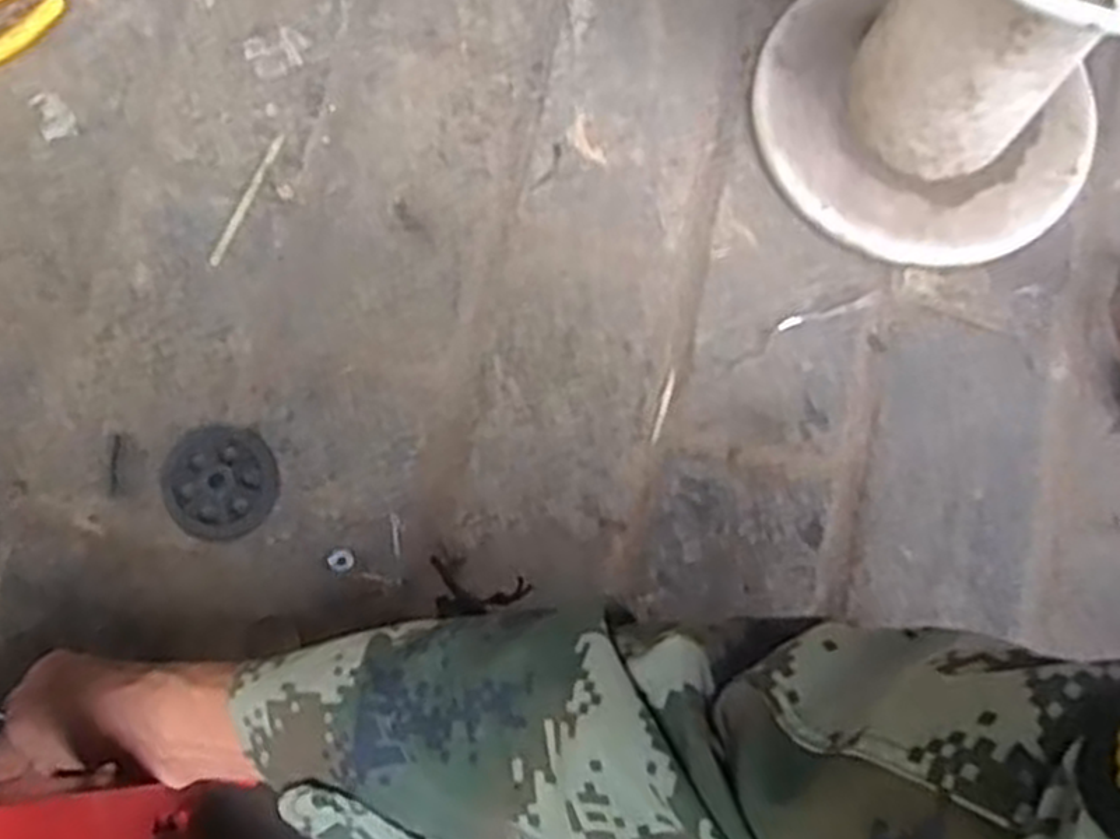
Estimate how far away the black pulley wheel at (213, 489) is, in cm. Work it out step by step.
Endpoints: (160, 482), (280, 482)
True span ≈ 7.3 cm
Span in pixels = 280 − 160 = 120 px
Focal length ≈ 1120 px
Depth = focal length × true span ÷ span in pixels = 1120 × 7.3 ÷ 120 = 68.1 cm
